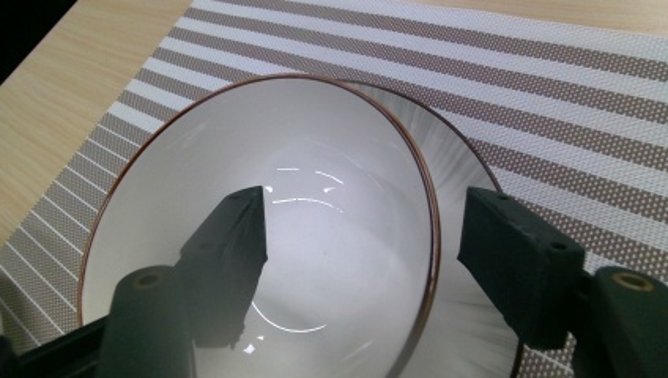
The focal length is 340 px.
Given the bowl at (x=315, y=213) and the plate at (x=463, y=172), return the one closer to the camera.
the plate

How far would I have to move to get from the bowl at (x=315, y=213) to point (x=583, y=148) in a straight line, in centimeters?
12.8 centimeters

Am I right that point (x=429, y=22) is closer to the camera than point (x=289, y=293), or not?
no

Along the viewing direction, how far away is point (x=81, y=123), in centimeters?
27.0 centimeters

